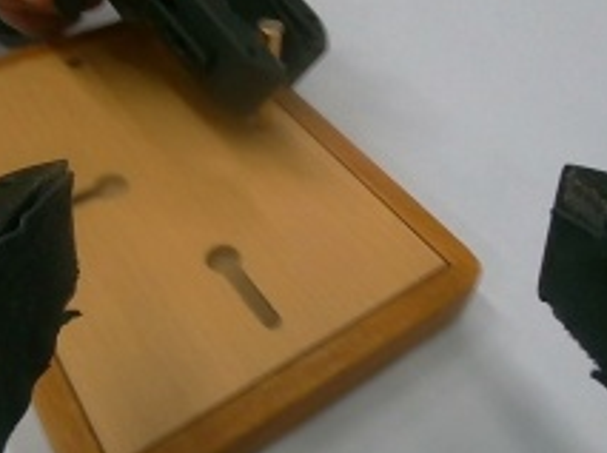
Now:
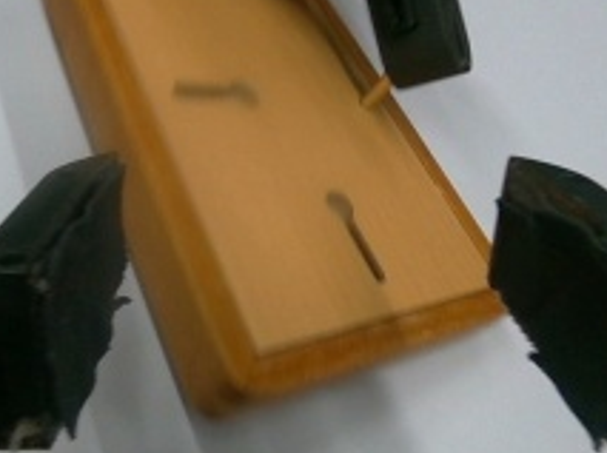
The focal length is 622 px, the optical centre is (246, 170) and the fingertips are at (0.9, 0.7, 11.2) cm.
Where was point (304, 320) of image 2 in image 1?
[173, 408]
